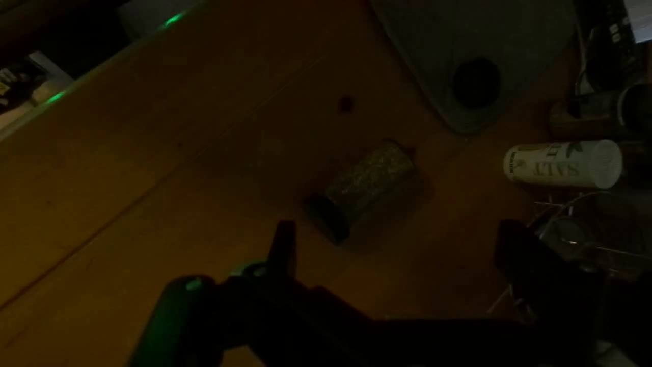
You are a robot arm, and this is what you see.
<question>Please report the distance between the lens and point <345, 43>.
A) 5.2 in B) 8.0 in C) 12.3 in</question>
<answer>C)</answer>
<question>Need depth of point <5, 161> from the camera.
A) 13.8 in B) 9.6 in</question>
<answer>B)</answer>
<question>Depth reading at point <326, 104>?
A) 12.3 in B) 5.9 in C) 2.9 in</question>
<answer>A)</answer>
